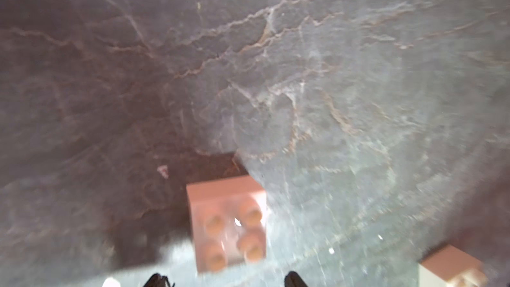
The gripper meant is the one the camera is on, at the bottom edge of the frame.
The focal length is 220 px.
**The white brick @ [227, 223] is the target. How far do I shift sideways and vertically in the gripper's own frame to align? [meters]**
right 0.001 m, then up 0.027 m

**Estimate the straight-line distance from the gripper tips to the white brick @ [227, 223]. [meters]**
0.027 m

